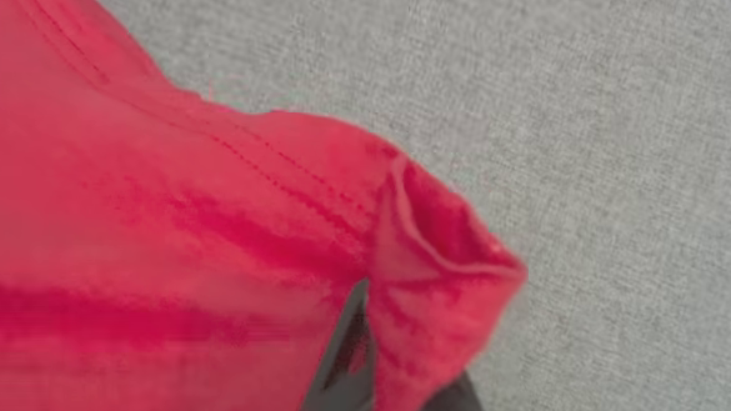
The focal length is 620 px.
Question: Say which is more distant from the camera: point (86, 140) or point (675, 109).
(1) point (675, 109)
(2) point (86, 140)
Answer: 1

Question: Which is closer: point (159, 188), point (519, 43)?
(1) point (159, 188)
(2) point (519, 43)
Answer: 1

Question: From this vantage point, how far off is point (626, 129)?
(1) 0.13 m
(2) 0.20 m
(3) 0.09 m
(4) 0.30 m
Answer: 2

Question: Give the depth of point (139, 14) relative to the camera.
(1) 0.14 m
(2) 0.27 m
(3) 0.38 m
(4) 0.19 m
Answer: 4

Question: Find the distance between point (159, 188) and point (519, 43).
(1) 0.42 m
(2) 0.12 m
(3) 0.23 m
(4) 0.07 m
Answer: 2

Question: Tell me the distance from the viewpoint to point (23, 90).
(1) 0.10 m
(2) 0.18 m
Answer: 2

